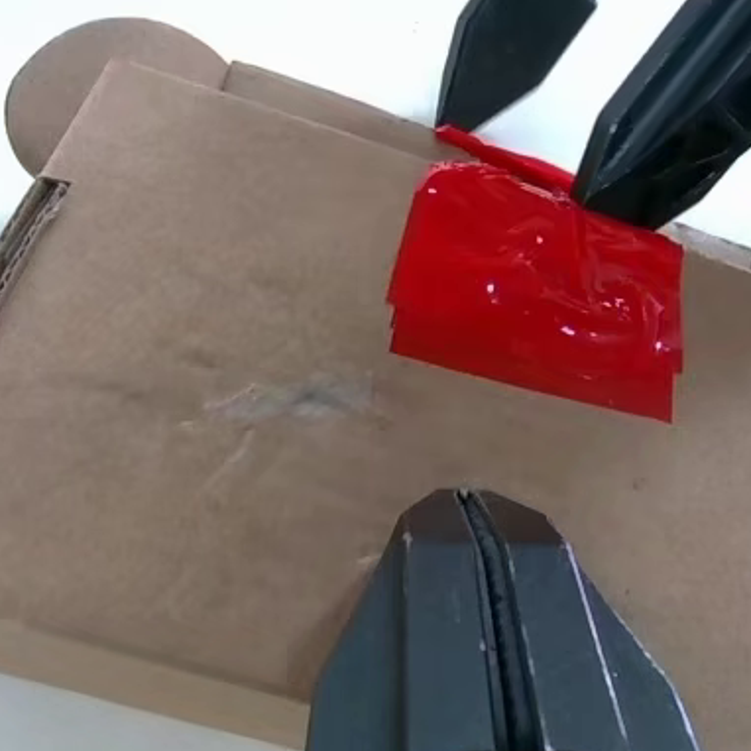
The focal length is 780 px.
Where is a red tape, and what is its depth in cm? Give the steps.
Location: (527, 289)
Endpoints: (403, 236), (679, 313)
Span in the image = √((679 - 403)² + (313 - 236)²) = 287 px
True span ≈ 4.8 cm
Depth = focal length · true span / span in the image = 780 · 4.8 / 287 = 13.0 cm
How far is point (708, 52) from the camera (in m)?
0.119
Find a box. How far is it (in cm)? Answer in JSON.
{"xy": [134, 490], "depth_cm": 9.7}
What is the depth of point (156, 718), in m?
0.124
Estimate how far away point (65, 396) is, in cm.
10.0
